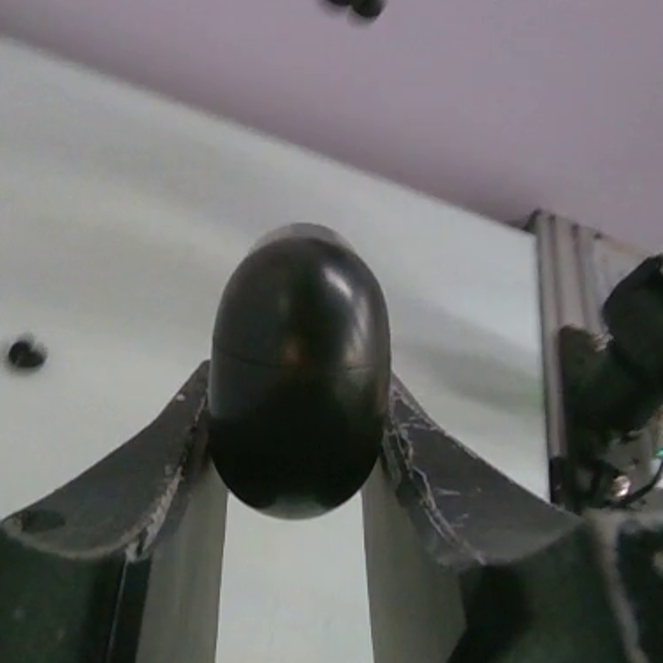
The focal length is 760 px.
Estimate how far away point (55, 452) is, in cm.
47.0
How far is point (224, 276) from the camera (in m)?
0.643
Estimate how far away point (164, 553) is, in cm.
6.7
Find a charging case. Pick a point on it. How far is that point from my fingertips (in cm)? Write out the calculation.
Where the fingertips would meet: pixel (301, 381), depth ~ 14.9 cm
Charging case: pixel (299, 363), depth ~ 9.2 cm
Forward = object depth - fingertip depth = 9.2 - 14.9 = -5.7 cm
Right of the fingertips ~ 0.0 cm
Down from the fingertips ~ -0.9 cm
Distance = sqrt(forward**2 + right**2 + down**2) = sqrt((-5.7)**2 + 0.0**2 + (-0.9)**2) = 5.8 cm
